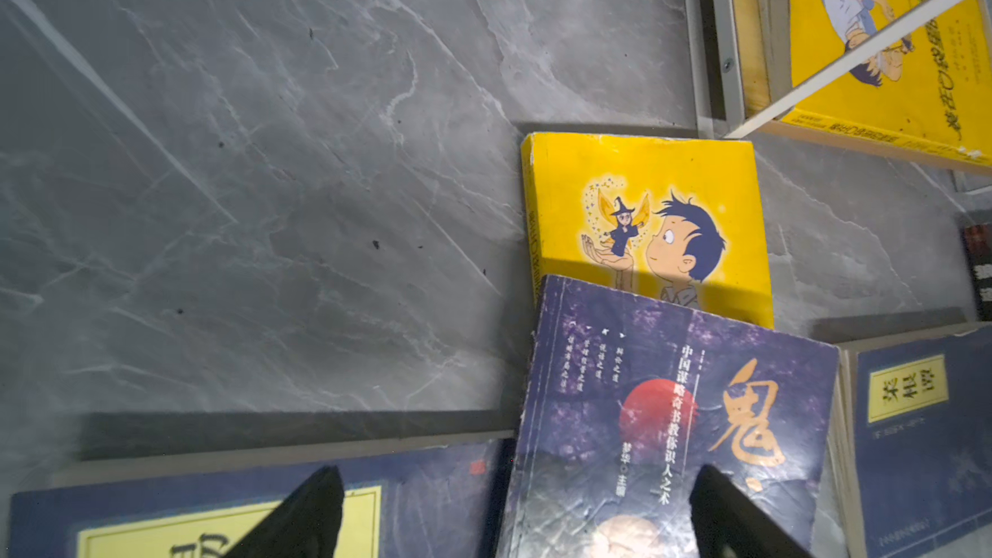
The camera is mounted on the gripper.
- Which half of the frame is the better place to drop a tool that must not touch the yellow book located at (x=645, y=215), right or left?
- Left
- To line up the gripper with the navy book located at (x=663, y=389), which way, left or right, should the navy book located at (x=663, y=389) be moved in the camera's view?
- Left
